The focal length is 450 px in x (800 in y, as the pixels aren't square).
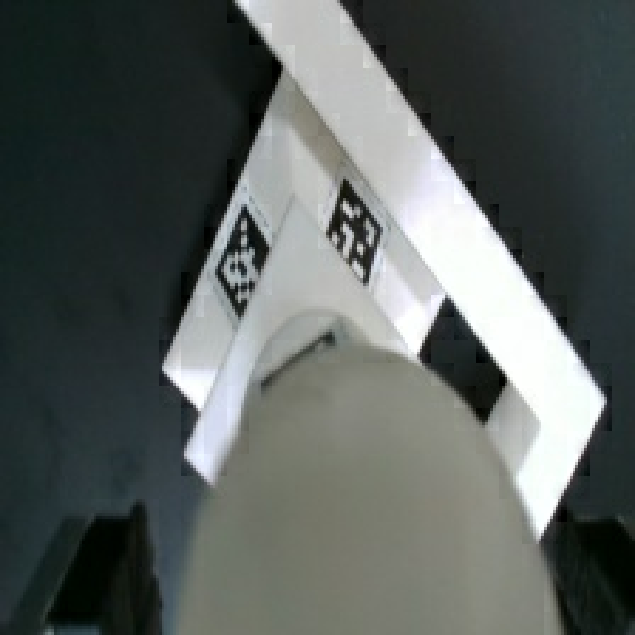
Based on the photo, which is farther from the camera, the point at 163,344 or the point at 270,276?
the point at 163,344

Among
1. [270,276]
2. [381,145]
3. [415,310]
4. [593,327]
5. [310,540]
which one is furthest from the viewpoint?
[593,327]

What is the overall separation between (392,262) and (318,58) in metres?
0.056

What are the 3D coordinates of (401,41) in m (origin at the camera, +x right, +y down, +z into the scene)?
(0.032, -0.063, 0.184)

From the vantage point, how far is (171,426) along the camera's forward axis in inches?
7.86

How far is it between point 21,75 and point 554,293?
0.230m

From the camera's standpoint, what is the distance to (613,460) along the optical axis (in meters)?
0.218

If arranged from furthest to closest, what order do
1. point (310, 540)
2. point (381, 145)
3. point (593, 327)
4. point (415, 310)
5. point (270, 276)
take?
point (593, 327) → point (415, 310) → point (381, 145) → point (270, 276) → point (310, 540)

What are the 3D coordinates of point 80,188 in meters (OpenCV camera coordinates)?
(-0.098, -0.028, 0.183)

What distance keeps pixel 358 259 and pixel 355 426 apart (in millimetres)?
108

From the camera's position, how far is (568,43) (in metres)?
0.189

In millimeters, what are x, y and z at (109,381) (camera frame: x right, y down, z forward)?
(-92, 17, 195)

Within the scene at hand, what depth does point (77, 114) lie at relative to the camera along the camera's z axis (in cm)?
17.9

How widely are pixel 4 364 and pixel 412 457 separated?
0.629 ft

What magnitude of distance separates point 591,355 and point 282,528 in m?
0.194

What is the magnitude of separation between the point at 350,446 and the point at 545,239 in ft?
0.536

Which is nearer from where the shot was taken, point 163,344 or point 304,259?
point 304,259

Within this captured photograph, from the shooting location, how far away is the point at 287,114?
17.2 cm

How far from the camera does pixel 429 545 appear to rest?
65mm

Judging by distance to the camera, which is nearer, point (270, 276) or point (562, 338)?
point (270, 276)

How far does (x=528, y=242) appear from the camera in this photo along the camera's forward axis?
20.0 cm

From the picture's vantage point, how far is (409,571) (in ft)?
0.210

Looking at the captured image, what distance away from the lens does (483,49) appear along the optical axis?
18.7 cm
